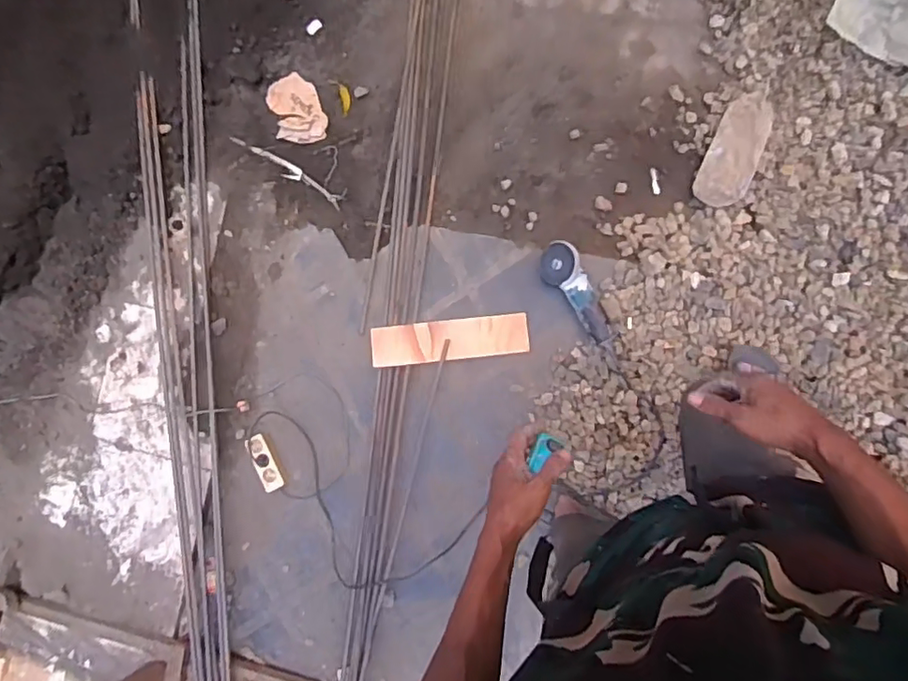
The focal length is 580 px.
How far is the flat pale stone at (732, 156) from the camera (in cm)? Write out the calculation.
Opposite edges: (762, 94), (710, 207)
Real size ≈ 31.0 cm
Size in the image = √((762 - 710)² + (207 - 94)²) = 124 px
Depth = focal length × real size / size in the image = 580 × 31.0 / 124 = 145.0 cm
